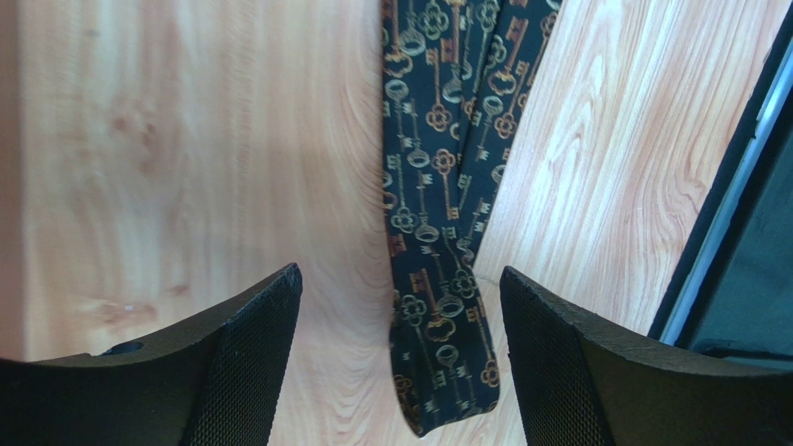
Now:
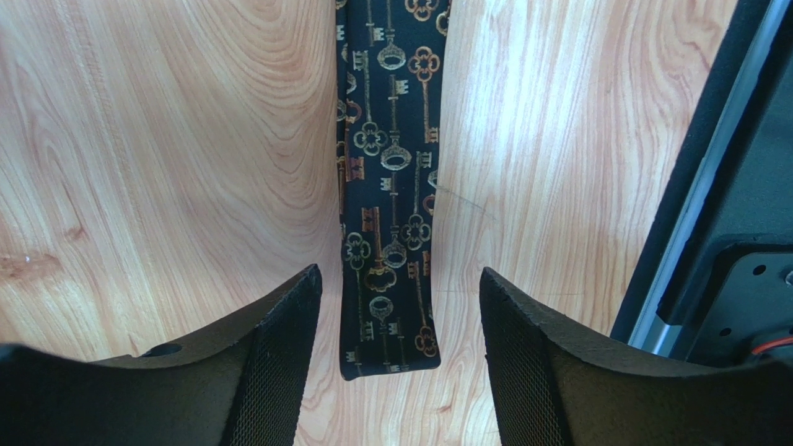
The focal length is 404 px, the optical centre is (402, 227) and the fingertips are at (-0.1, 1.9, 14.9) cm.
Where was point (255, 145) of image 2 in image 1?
[353, 234]
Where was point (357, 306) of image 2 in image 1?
[424, 358]
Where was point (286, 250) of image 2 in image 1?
[356, 322]
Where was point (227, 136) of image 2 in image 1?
[332, 224]
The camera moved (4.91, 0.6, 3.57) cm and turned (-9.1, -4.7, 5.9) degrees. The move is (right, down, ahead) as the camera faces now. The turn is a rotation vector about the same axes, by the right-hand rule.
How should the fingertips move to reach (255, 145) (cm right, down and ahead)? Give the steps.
In image 1: (353, 234)
Lens distortion: small
Corrected for the turn = (353, 234) rotated by (9.1, 4.7, -5.9) degrees = (384, 173)
Shift in x = 384 − 255 = 129 px
Pixels from centre = 384 − 402 = -18 px
Depth = (focal length × move right − pixels from centre × move ahead) ÷ shift = (404 × 4.91 − (-18) × 3.57) ÷ 129 = (1983.64 − (-64.26)) ÷ 129 = 2047.9 ÷ 129 = 15.9 cm
Right of the camera = (x − centre x) × depth ÷ focal length = (255 − 402) × 15.9 ÷ 404 = -5.8 cm
Down from the camera = (y − centre y) × depth ÷ focal length = (145 − 227) × 15.9 ÷ 404 = -3.2 cm
From the fingertips = (right, down, depth) − fingertips = (-5.8, -3.2, 15.9) − (-0.1, 1.9, 14.9) = (-5.7, -5.1, 1.0) cm
Between the fingers? no
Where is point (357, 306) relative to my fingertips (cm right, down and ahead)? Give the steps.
In image 1: (424, 358)
Lens distortion: small
Corrected for the turn = (424, 358) rotated by (9.1, 4.7, -5.9) degrees = (466, 286)
Shift in x = 466 − 357 = 109 px
Pixels from centre = 466 − 402 = 64 px
Depth = (focal length × move right − pixels from centre × move ahead) ÷ shift = (404 × 4.91 − 64 × 3.57) ÷ 109 = (1983.64 − 228.48) ÷ 109 = 1755.16 ÷ 109 = 16.1 cm
Right of the camera = (x − centre x) × depth ÷ focal length = (357 − 402) × 16.1 ÷ 404 = -1.8 cm
Down from the camera = (y − centre y) × depth ÷ focal length = (306 − 227) × 16.1 ÷ 404 = 3.1 cm
From the fingertips = (right, down, depth) − fingertips = (-1.8, 3.1, 16.1) − (-0.1, 1.9, 14.9) = (-1.7, 1.2, 1.2) cm
Between the fingers? maybe
